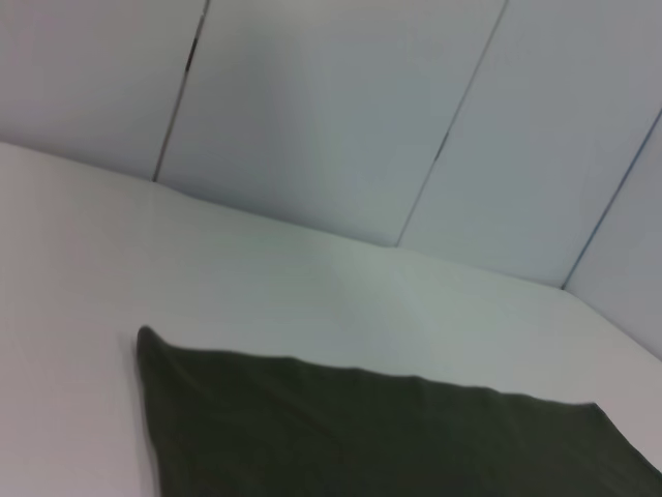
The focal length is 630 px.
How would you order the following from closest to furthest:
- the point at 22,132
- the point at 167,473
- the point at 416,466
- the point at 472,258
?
1. the point at 167,473
2. the point at 416,466
3. the point at 22,132
4. the point at 472,258

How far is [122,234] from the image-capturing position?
2.175 feet

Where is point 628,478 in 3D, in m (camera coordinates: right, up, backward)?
(0.280, -0.208, -0.584)

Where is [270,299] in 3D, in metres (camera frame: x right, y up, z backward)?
(-0.055, -0.049, -0.651)

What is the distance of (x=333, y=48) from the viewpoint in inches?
33.00

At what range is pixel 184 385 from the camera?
458 mm

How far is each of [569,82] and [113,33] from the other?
668 mm

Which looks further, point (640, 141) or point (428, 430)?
point (640, 141)

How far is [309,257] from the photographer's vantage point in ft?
2.681

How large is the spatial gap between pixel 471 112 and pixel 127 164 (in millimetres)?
499

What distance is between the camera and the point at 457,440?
21.00 inches

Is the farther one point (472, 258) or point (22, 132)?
point (472, 258)

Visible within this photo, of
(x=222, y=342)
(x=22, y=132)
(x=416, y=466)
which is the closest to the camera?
(x=416, y=466)

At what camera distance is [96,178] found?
0.781m

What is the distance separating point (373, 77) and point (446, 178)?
207 mm

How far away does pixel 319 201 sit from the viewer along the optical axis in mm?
927

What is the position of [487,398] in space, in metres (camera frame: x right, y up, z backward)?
(0.162, -0.144, -0.628)

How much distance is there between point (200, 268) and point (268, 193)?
0.872 feet

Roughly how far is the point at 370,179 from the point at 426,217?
12.5cm

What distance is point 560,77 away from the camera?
971 millimetres

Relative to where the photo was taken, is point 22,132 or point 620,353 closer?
point 22,132

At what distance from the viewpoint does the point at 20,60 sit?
0.733 m

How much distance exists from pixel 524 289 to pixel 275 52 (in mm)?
575
